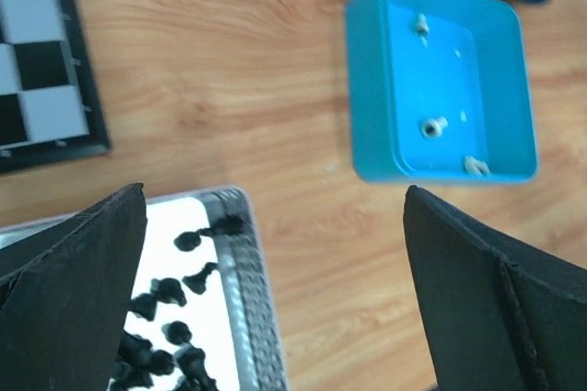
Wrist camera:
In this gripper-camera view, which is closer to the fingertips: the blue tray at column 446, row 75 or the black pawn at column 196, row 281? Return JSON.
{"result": "black pawn"}
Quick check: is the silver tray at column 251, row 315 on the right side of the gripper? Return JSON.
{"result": false}
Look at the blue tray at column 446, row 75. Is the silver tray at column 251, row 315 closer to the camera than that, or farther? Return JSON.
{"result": "closer"}
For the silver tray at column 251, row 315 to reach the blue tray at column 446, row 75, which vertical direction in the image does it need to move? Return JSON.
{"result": "up"}
